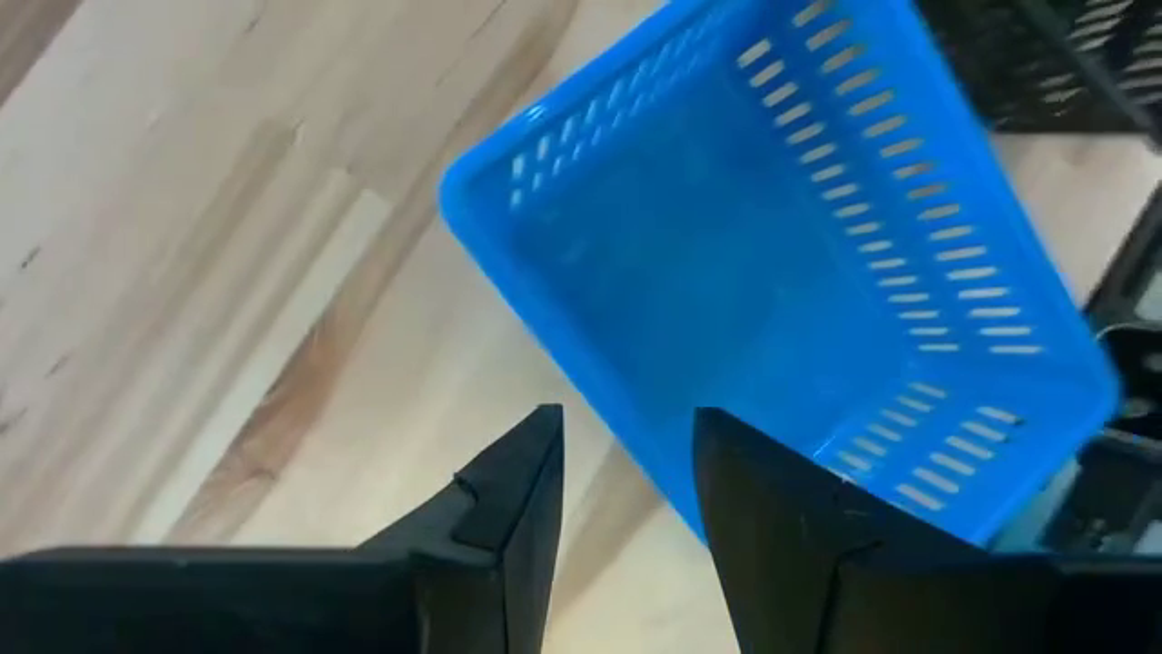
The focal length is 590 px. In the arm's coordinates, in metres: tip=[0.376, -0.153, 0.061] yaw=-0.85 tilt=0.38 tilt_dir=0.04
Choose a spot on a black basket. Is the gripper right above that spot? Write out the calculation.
Black basket: at (1055, 60)
Going straight down, the gripper lands at: (604, 411)
Offset right in the image: about 0.157 m
Offset up in the image: about 0.100 m
Image right, in the arm's axes = (cos(yaw), sin(yaw)) = (cos(-0.85), sin(-0.85)) = (0.660, -0.751)
Image up, in the arm's axes = (-sin(yaw), cos(yaw)) = (0.751, 0.660)
Move = offset right * image right + offset up * image up = 0.157 * (0.660, -0.751) + 0.100 * (0.751, 0.660) = (0.179, -0.052) m
New position = tip + move = (0.376, -0.153) + (0.179, -0.052) = (0.555, -0.205) m
Length of the move = sqrt(0.179^2 + (-0.052)^2) = 0.186 m
Lined up (within 0.02 m)? 0.186 >= 0.02, so no
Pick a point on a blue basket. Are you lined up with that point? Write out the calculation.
Blue basket: at (739, 224)
Going straight down, the gripper lands at: (604, 411)
Offset right in the image: about 0.063 m
Offset up in the image: about 0.050 m
Image right, in the arm's axes = (cos(yaw), sin(yaw)) = (cos(-0.85), sin(-0.85)) = (0.660, -0.751)
Image up, in the arm's axes = (-sin(yaw), cos(yaw)) = (0.751, 0.660)
Move = offset right * image right + offset up * image up = 0.063 * (0.660, -0.751) + 0.050 * (0.751, 0.660) = (0.079, -0.014) m
New position = tip + move = (0.376, -0.153) + (0.079, -0.014) = (0.455, -0.167) m
Length of the move = sqrt(0.079^2 + (-0.014)^2) = 0.080 m
Lined up (within 0.02 m)? 0.080 >= 0.02, so no
